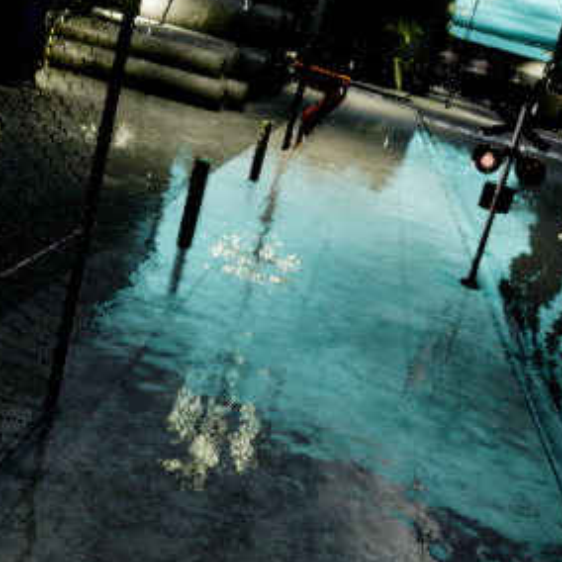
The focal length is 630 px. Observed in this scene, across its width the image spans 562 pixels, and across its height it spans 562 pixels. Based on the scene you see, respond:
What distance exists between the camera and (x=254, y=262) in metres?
8.55

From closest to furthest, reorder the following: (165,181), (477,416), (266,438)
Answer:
(266,438)
(477,416)
(165,181)

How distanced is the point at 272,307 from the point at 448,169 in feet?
50.0

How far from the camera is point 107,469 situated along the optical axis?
4.65 meters

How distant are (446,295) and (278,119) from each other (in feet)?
45.6

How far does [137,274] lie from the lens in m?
7.43

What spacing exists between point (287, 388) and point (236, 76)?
19399 millimetres

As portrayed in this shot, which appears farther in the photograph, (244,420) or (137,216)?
(137,216)

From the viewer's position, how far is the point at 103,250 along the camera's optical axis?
7808 millimetres

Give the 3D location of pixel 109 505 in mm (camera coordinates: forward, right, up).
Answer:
(4380, -1014, -1313)

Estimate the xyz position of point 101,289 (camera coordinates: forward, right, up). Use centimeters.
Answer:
(690, -180, -2)

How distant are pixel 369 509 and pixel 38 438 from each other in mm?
2322

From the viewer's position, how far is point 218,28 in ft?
79.7

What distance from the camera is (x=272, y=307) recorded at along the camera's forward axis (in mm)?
7426

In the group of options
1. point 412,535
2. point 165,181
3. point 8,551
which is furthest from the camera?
point 165,181

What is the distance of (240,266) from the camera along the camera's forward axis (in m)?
8.32

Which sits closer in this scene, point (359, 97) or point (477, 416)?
point (477, 416)

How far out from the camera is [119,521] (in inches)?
169

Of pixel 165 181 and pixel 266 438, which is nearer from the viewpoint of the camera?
pixel 266 438

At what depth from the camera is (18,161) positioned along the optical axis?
34.7 ft

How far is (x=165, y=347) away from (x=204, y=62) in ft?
50.9

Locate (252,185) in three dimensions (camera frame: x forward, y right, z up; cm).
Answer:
(1210, -51, 190)

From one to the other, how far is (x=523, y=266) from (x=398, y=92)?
43.3m
